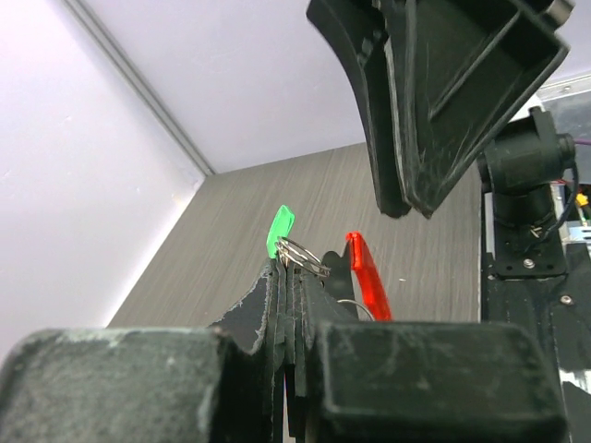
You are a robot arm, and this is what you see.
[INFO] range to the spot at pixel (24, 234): 65.8cm.
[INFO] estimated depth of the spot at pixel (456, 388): 3.1cm.
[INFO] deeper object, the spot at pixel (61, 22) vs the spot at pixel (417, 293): The spot at pixel (61, 22).
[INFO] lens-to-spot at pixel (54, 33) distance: 72.9cm.
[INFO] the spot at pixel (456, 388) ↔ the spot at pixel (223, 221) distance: 80.5cm.
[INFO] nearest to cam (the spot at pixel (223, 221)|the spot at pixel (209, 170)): The spot at pixel (223, 221).
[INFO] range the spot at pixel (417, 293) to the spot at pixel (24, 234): 68.7cm.
